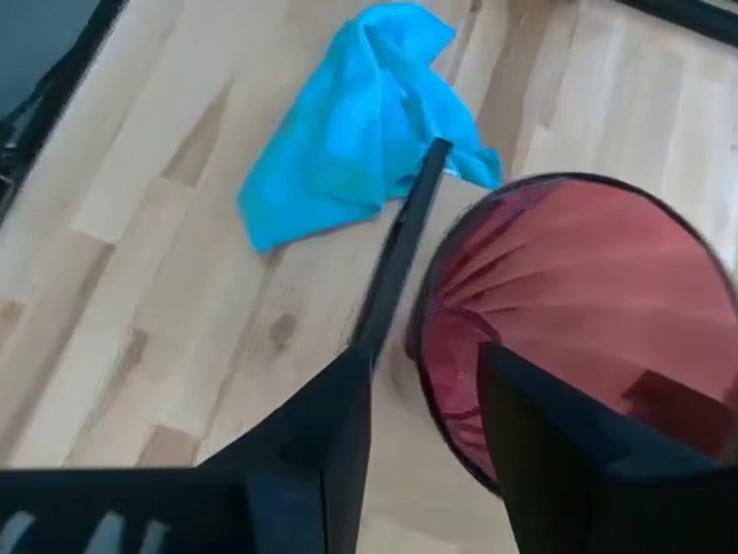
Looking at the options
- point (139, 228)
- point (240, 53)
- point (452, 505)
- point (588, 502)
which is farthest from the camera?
point (240, 53)

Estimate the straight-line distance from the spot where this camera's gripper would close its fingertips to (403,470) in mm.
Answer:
179

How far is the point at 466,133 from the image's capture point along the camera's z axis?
462mm

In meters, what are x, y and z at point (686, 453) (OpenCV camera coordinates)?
(0.040, 0.022, 0.061)

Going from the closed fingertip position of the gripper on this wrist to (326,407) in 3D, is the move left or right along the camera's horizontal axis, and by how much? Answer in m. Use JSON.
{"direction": "left", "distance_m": 0.019}

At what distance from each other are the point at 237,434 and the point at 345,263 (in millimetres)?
166

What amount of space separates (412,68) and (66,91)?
0.314 meters

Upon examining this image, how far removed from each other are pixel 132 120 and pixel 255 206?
0.145 metres

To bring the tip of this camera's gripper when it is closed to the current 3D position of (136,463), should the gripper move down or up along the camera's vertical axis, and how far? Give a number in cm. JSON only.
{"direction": "down", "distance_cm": 12.7}

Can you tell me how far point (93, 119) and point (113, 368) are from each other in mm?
222

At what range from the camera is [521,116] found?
1.584 ft

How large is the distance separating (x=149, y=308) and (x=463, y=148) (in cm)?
30.5

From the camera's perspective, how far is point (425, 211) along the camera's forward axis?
268 mm

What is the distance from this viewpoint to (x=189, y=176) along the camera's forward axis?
0.445 metres

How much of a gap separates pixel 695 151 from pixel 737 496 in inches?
22.18

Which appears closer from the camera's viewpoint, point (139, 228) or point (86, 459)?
point (86, 459)

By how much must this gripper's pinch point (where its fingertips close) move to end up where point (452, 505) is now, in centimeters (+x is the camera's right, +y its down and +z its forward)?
(3.2, 10.3, 15.6)

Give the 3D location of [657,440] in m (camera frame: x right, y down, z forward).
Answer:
(0.038, 0.021, 0.064)

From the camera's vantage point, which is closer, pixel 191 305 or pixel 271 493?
pixel 271 493

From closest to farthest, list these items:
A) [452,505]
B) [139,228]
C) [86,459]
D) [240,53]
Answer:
[452,505]
[86,459]
[139,228]
[240,53]

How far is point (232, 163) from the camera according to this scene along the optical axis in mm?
451

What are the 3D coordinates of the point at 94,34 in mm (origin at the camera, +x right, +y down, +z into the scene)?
(-255, -225, 466)

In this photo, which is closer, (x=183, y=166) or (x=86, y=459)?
(x=86, y=459)

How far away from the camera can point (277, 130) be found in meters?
0.443

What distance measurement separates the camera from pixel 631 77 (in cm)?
50.5

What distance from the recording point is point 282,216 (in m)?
0.425

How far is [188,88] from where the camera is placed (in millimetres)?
463
